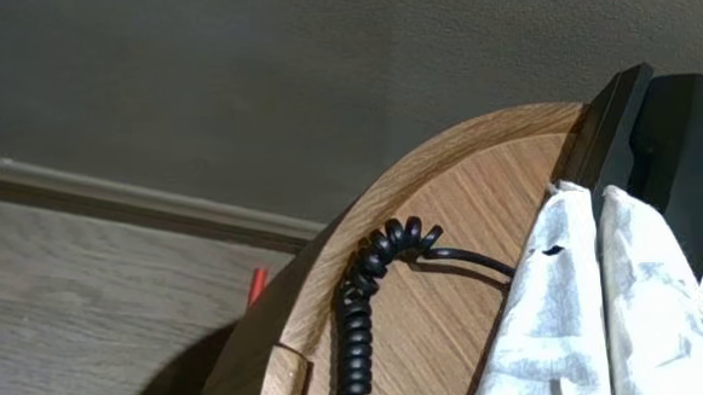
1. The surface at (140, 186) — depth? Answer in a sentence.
Looking through the camera, the surface at (140, 186) is about 863 mm away.
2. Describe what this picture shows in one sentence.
Two gripper fingers wrapped in a worn, whitish covering are beside a black object on a round, rimmed wooden surface, with a coiled black cord lying on it and a grey wall behind.
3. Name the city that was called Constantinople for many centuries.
Istanbul was called Constantinople for many centuries.
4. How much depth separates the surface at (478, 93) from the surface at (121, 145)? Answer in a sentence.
The distance from the camera to the surface at (121, 145) exceeds that to the surface at (478, 93) by 155 mm.
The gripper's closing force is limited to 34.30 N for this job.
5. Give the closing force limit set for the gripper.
The closing force limit is 34.30 N.
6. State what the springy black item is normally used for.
It normally connects a handheld part to a device while letting it stretch and spring back.
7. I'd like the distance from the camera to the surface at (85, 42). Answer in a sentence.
In this image, the depth of the surface at (85, 42) is roughly 617 mm.
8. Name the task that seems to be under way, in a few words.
Possibly handling a corded device
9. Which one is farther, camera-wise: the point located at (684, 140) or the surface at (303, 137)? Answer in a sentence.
Of the point located at (684, 140) and the surface at (303, 137), the one sitting further away is the surface at (303, 137).
